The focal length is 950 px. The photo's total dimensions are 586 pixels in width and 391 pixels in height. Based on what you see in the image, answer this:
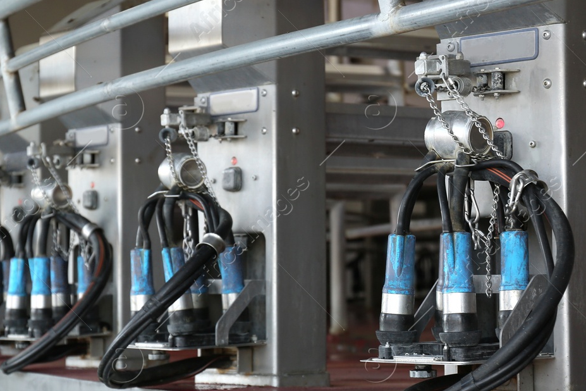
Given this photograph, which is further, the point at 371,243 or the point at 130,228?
the point at 371,243

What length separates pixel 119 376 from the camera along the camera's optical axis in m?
2.49

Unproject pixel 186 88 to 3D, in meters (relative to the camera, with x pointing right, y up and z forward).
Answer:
(-0.56, 0.55, 4.97)

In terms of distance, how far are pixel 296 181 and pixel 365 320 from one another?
4.53m

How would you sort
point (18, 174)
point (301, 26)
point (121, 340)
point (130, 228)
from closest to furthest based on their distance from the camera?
point (121, 340)
point (301, 26)
point (130, 228)
point (18, 174)

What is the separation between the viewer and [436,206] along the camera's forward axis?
477 inches

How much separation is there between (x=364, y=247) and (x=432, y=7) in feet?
29.4

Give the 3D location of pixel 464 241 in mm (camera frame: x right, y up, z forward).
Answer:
(325, -87, 1827)

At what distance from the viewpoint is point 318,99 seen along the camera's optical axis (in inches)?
109

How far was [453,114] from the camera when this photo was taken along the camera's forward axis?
6.10ft

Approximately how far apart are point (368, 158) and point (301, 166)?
3.81 feet

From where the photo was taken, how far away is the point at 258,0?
2.71 m

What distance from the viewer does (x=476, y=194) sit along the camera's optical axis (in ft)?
6.48

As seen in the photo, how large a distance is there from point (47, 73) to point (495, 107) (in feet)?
6.72

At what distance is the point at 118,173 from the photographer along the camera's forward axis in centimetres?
327

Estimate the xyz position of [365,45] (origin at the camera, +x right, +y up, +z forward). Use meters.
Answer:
(0.30, 0.62, 3.99)

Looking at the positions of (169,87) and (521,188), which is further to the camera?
(169,87)

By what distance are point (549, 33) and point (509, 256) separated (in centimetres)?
47

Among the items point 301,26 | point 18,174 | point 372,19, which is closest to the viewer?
point 372,19

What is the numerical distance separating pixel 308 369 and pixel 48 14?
23.6 ft

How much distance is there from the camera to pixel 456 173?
72.8 inches

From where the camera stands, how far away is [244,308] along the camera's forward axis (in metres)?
2.61

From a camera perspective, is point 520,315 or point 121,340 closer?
point 520,315
